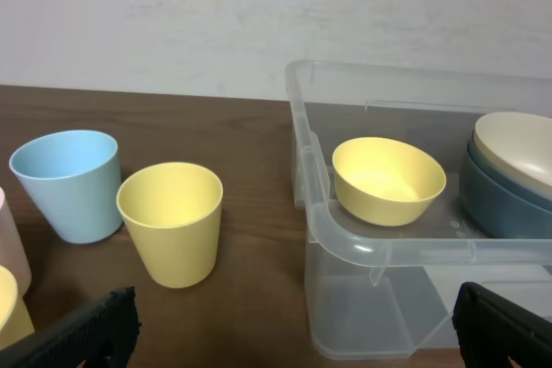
(1) In a left-right flipped copy of this image, is the gripper to the right or left of the blue cup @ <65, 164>?
Solution: left
(2) Trimming one side off the image so that the blue cup is cut out, which side goes, the left or right?
Solution: left
(3) To tow the container @ <372, 259> toward the nearer side edge of the picture, do you pull it right?
Solution: yes
